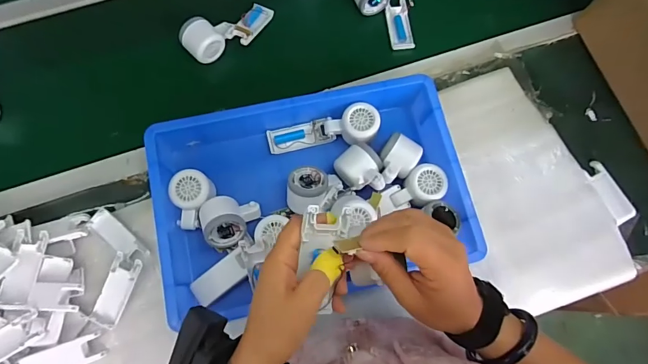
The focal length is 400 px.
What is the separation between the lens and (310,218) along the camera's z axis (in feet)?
1.063

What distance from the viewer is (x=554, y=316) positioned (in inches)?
52.40

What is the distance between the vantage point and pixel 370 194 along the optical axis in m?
0.588

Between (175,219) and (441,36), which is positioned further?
(441,36)

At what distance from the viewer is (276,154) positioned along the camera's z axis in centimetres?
63.1

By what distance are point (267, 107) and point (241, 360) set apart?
1.256ft

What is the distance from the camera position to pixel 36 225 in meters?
0.575

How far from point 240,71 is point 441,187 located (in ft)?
1.507

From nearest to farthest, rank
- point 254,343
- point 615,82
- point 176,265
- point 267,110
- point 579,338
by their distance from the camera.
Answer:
1. point 254,343
2. point 176,265
3. point 267,110
4. point 615,82
5. point 579,338

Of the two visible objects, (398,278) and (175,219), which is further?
(175,219)

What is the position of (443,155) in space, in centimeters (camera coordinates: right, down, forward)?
(17.5, -3.9, 58.7)

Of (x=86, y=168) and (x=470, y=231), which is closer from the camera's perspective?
(x=470, y=231)

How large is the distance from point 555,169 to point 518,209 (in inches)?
3.46

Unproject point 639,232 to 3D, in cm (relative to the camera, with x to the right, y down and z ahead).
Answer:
(49.1, 7.9, 62.1)

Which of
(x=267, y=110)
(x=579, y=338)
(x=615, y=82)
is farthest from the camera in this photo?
(x=579, y=338)

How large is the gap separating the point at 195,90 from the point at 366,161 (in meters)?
0.391

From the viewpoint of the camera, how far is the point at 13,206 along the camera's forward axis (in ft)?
2.071

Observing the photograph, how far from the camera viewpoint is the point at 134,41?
0.712 metres

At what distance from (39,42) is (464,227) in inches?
29.67

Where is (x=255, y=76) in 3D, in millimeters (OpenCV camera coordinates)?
(-139, -213, 805)

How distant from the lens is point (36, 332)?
524 mm

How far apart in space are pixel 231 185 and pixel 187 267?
14.0 centimetres

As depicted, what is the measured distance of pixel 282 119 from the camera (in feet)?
2.095
